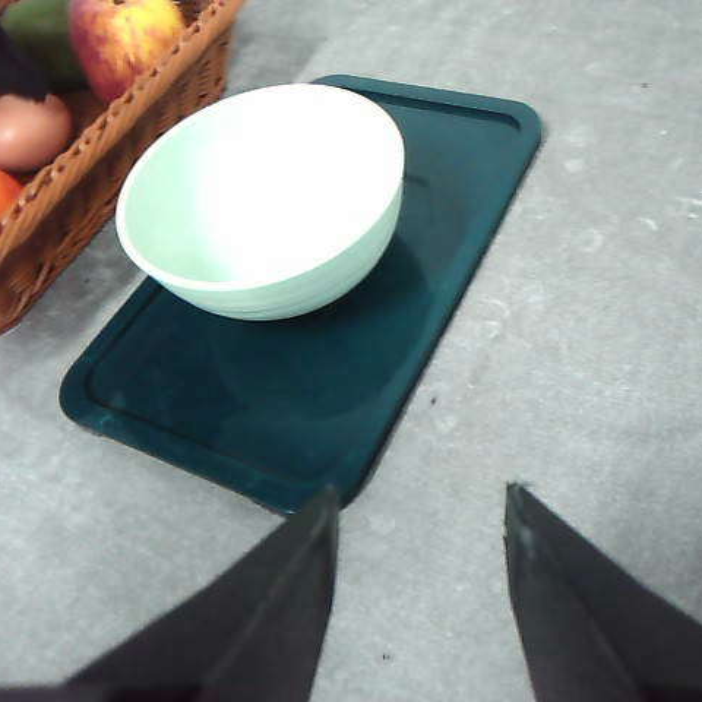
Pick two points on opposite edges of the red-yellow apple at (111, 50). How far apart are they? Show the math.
Physical size ~ 5.2 cm
Opposite edges: (75, 50), (167, 50)
Size in the image = 167 - 75 = 92 px
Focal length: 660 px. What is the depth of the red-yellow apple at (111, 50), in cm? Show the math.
Depth = focal length * physical size / size in the image = 660 * 5.2 / 92 = 37.3 cm
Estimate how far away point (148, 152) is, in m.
0.316
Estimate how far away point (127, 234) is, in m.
0.289
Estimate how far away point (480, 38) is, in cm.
44.1
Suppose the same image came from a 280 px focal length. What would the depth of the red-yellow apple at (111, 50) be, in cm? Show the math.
Depth = focal length * physical size / size in the image = 280 * 5.2 / 92 = 15.8 cm
